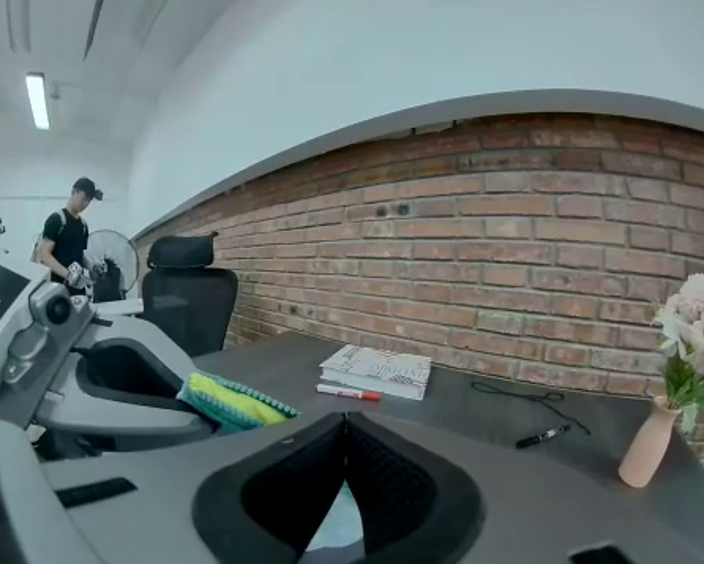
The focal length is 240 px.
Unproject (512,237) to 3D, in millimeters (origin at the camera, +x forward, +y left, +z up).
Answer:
(520, -394, 113)

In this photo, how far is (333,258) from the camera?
32.72 inches

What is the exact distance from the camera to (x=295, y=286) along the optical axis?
0.947 m

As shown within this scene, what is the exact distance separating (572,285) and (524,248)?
145mm

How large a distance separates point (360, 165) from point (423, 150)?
213 millimetres

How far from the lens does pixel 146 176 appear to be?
2.102 metres

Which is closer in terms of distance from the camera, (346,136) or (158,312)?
(346,136)

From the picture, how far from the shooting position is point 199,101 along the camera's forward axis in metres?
1.209

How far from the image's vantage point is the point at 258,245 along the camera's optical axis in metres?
1.080

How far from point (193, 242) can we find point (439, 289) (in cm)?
94.2

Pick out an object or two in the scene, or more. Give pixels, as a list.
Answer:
- pouch [234, 398]

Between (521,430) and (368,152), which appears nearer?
(521,430)

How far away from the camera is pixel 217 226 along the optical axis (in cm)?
132.2

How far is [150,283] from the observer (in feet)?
2.882

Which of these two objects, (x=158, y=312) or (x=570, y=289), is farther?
(x=158, y=312)

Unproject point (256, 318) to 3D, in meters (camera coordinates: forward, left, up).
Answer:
(1.123, 0.475, -0.177)

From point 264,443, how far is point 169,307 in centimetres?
109.3

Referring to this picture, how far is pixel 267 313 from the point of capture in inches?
42.02
